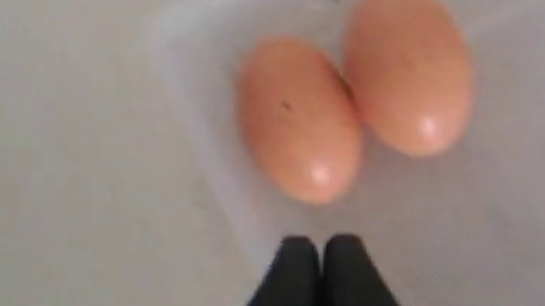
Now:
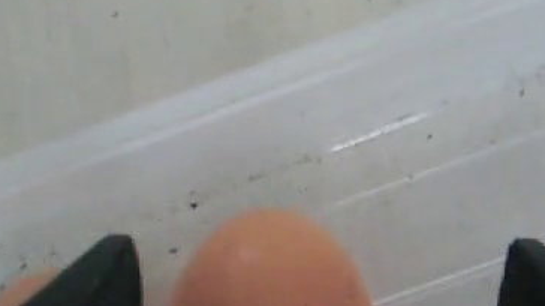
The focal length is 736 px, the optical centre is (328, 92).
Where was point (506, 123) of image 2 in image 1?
out of view
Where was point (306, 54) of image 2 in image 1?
out of view
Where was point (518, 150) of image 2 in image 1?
out of view
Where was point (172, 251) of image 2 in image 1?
[293, 26]
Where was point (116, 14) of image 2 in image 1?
out of view
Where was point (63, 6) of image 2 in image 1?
out of view
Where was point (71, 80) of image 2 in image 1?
out of view
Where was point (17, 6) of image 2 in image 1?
out of view
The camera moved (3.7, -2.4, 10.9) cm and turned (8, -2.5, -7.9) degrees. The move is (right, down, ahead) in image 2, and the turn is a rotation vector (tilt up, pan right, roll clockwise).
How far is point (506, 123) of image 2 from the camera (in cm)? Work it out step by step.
In image 1: out of view, so can't triangulate
Estimated depth ≈ 17.5 cm
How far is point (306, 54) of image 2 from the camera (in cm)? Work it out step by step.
In image 1: out of view, so can't triangulate
Estimated depth ≈ 18.3 cm
